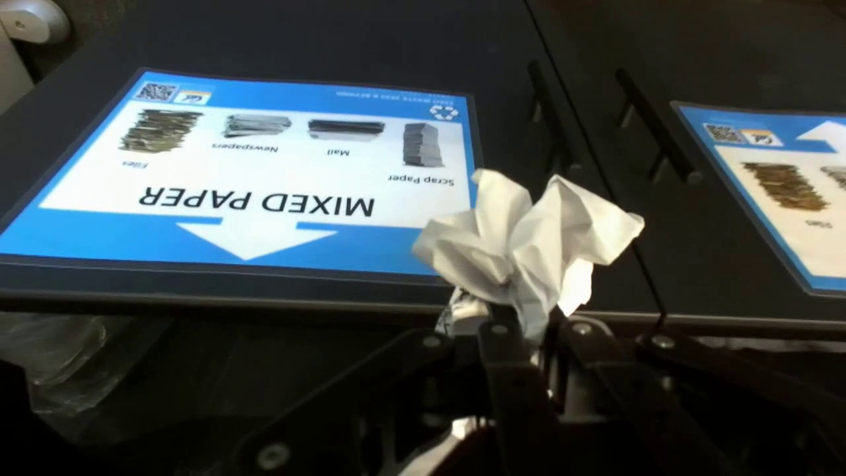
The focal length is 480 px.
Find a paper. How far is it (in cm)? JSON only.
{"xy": [512, 250], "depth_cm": 14.0}
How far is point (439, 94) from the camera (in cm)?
43.4
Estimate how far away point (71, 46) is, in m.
0.841
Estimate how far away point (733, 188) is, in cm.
35.9
